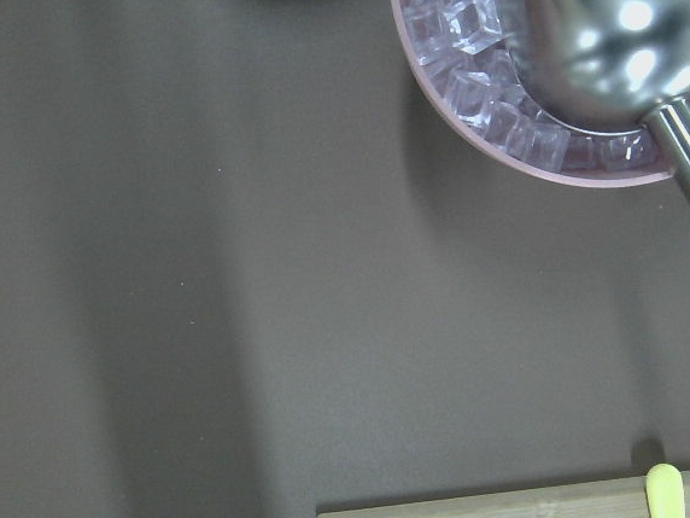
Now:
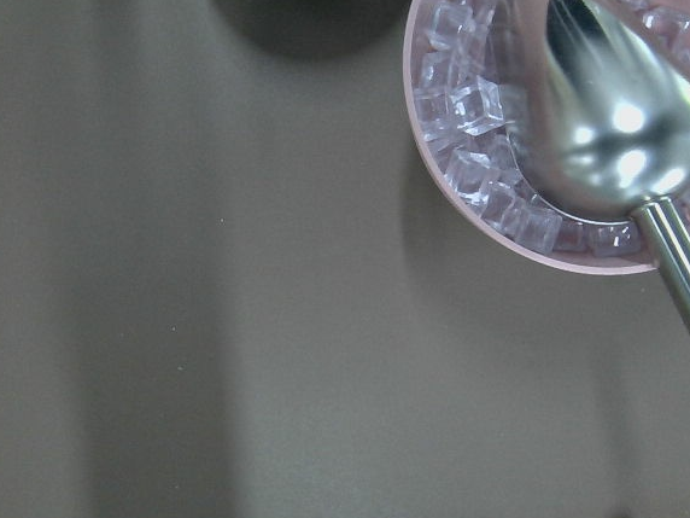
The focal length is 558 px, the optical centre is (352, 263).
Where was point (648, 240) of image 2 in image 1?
[662, 147]
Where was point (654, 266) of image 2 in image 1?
[670, 174]
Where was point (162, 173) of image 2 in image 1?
[154, 126]
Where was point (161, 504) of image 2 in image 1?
[187, 455]
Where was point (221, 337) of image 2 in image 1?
[230, 288]
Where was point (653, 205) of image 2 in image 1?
[666, 108]
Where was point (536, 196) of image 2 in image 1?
[541, 112]
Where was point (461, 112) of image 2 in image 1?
[456, 30]
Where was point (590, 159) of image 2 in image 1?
[596, 64]
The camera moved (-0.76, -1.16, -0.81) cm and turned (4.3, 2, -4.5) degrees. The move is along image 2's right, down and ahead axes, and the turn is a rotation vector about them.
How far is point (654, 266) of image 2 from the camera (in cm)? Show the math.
Match in image 1: (670, 174)
Lens distortion: small
Without the rotation = (670, 174) rotated by (-4.3, -2, 4.5) degrees = (647, 241)
Shift in y = 241 - 266 = -25 px
Pixels from centre = 241 - 263 = -22 px
Depth = (focal length * move down - pixels from centre * move ahead) / shift = (558 * (-1.16) - (-22) * (-0.81)) / (-25) = (-647.28 - 17.82) / (-25) = -665.1 / (-25) = 26.6 cm
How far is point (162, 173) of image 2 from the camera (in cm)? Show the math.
Match in image 1: (154, 126)
Lens distortion: small
Without the rotation = (154, 126) rotated by (-4.3, -2, 4.5) degrees = (145, 152)
Shift in y = 152 - 173 = -21 px
Pixels from centre = 152 - 263 = -111 px
Depth = (focal length * move down - pixels from centre * move ahead) / shift = (558 * (-1.16) - (-111) * (-0.81)) / (-21) = (-647.28 - 89.91) / (-21) = -737.19 / (-21) = 35.1 cm
